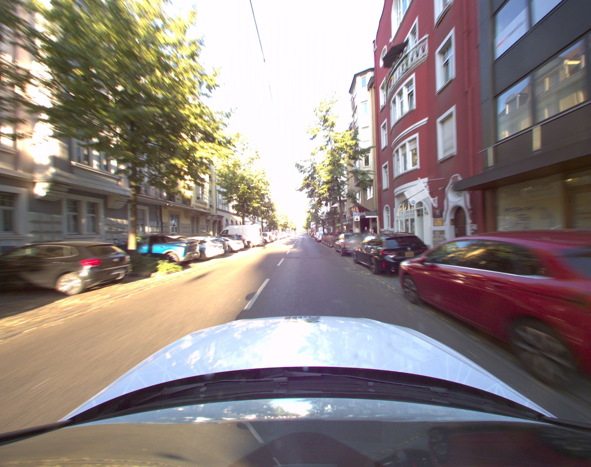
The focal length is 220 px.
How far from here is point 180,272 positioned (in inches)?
390

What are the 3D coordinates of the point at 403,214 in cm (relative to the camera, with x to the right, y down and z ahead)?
(765, -126, 1631)

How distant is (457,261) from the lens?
3.35 meters

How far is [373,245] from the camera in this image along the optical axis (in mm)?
8031

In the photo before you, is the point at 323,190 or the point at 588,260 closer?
the point at 588,260

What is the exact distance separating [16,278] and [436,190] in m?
16.9

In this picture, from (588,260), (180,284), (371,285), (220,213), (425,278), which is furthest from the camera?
(220,213)

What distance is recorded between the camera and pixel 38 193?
33.8 ft

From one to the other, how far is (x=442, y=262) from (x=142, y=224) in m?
19.9

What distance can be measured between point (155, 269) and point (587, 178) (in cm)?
1423

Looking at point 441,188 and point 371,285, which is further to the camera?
point 441,188

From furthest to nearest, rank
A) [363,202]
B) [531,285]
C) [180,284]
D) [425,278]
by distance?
[363,202], [180,284], [425,278], [531,285]

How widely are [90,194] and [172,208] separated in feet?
26.5

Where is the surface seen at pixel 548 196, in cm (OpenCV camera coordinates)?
(770, -109, 684)

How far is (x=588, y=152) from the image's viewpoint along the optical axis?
4.76 meters

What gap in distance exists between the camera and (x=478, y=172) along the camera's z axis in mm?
9272

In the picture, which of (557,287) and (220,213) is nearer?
(557,287)

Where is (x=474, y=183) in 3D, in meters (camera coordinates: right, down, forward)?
(6.23, -1.71, 7.89)

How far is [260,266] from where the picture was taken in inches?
422

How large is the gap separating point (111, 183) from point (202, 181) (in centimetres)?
650

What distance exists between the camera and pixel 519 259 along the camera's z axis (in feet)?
8.44

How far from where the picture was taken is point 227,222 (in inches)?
1437

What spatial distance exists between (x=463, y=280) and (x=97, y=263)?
8.87 m
